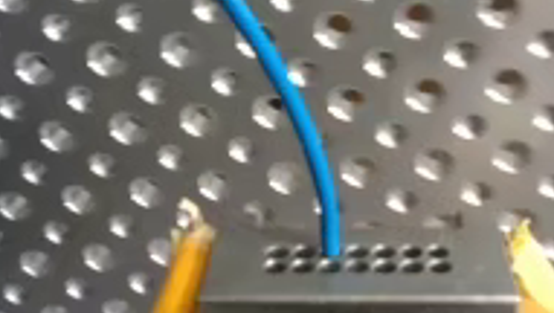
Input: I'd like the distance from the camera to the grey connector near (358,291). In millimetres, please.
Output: ~112 millimetres
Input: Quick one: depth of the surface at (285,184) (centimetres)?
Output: ~24.0 centimetres
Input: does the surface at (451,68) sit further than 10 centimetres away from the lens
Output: yes
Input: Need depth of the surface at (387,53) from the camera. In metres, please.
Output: ~0.218 metres
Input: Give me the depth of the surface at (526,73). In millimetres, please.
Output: ~210 millimetres
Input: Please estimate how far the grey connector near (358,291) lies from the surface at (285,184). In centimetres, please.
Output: ~12.9 centimetres
